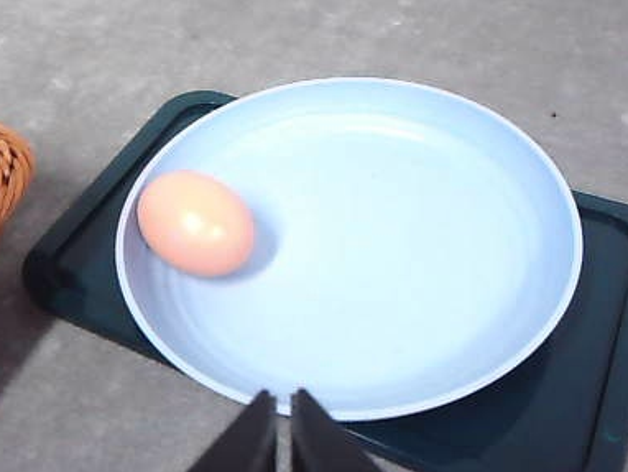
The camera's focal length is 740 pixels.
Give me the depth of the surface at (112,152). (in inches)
Roughly 15.9 inches from the viewpoint.
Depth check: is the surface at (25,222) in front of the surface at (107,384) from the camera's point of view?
no
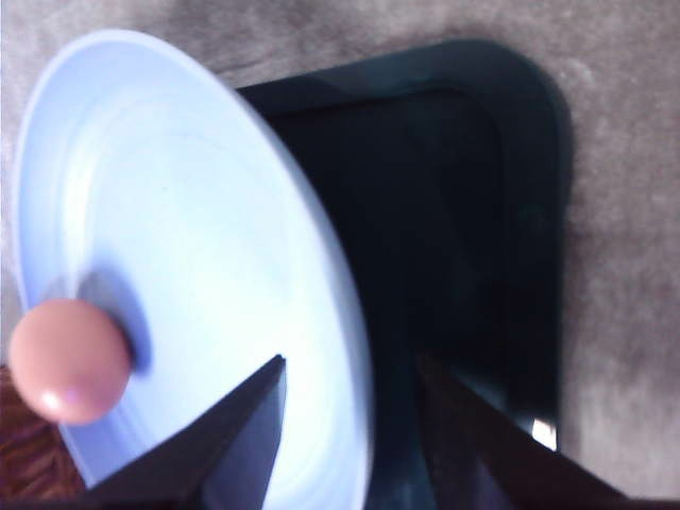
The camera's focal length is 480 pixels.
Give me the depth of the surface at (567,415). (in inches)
Roughly 4.6 inches from the viewpoint.
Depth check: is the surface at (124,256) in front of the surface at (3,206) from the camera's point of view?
yes
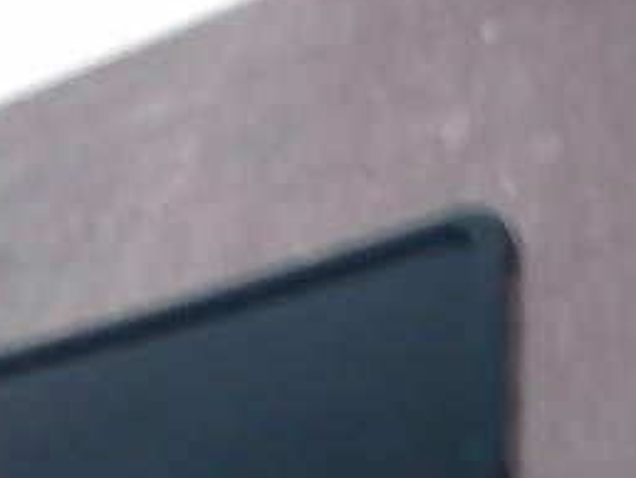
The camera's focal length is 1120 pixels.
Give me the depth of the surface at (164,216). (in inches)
Roughly 21.2 inches from the viewpoint.
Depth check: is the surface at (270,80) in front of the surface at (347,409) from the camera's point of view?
no
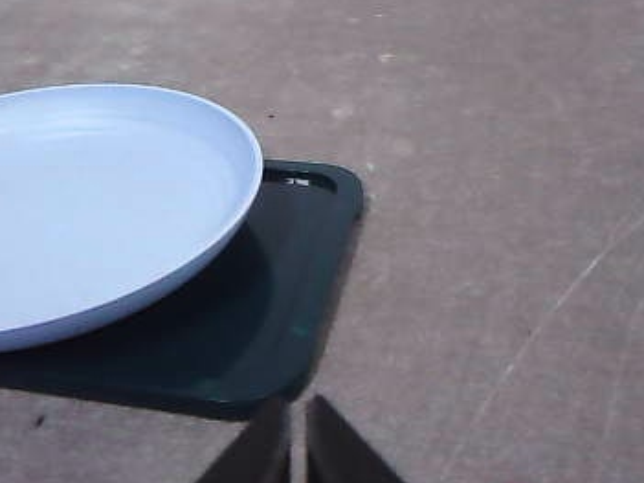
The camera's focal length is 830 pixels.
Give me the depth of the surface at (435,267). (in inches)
Roughly 13.8 inches from the viewpoint.
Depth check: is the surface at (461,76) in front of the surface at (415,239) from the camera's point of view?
no
